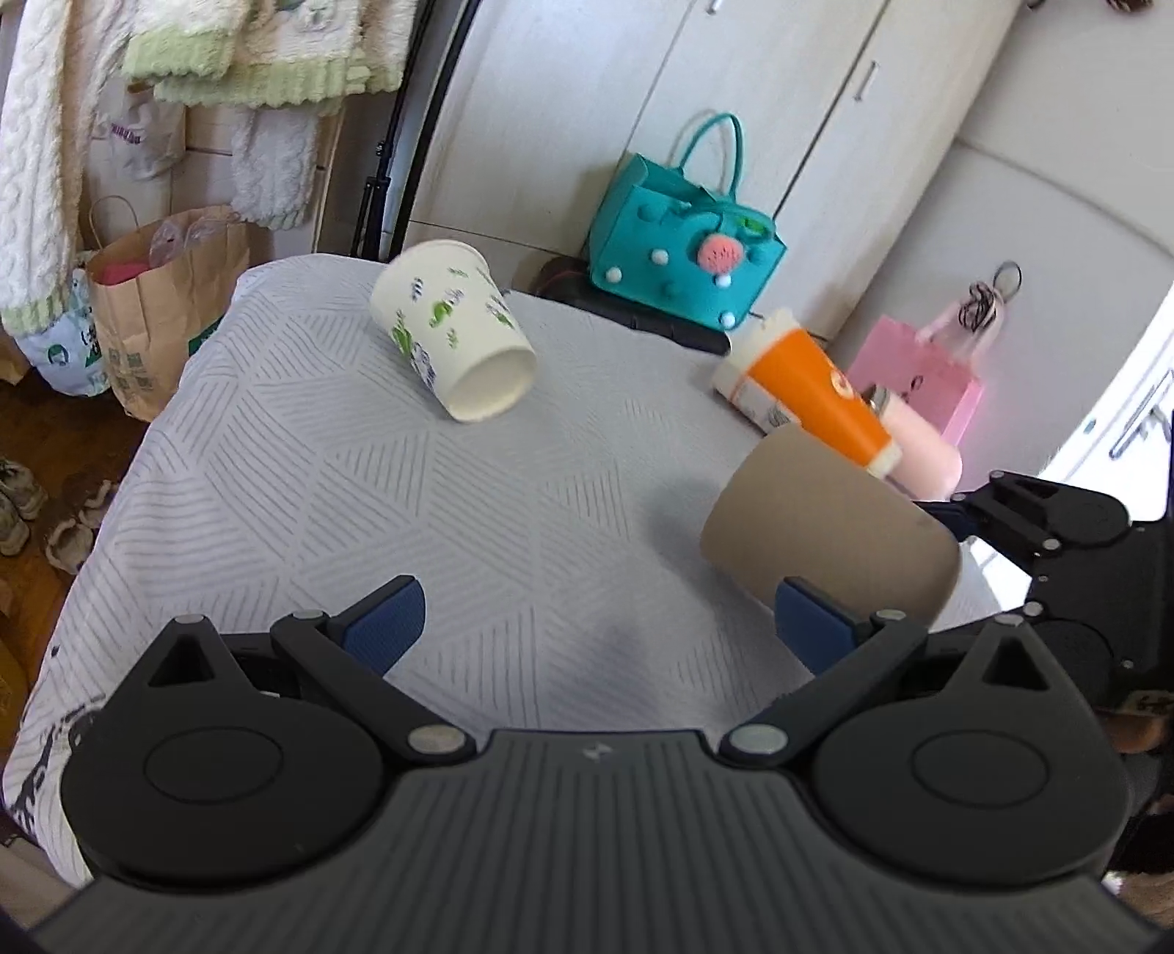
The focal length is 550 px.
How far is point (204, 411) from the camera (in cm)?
20.6
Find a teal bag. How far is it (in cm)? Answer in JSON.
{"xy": [674, 246], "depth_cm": 82.5}
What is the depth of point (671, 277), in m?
0.87
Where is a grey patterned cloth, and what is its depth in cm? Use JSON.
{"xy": [303, 472], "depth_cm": 21.5}
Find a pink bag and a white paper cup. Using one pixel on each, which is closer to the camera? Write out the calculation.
Pink bag: at (935, 379), depth ≈ 90.8 cm
White paper cup: at (438, 303), depth ≈ 25.6 cm
Compare the depths: 25.6 < 90.8
Closer: white paper cup
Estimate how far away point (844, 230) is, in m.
1.07
